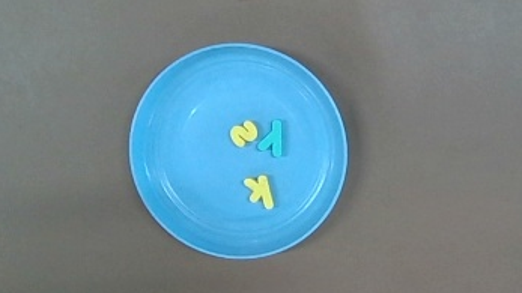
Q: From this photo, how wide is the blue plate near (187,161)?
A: 0.20m
